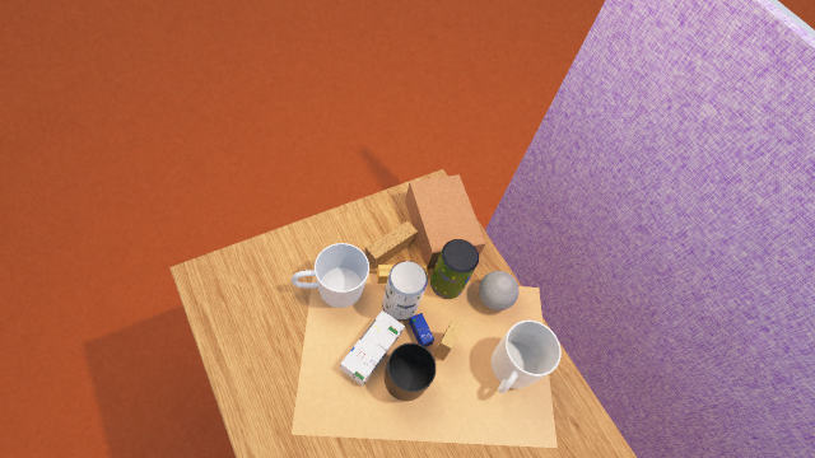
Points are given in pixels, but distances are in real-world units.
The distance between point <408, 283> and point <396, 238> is 0.15 metres.
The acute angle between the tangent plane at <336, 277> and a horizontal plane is 0 degrees.
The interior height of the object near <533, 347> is 0.09 metres.
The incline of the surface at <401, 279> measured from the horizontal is 0 degrees.
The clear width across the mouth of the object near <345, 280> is 0.09 metres.
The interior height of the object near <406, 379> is 0.07 metres.
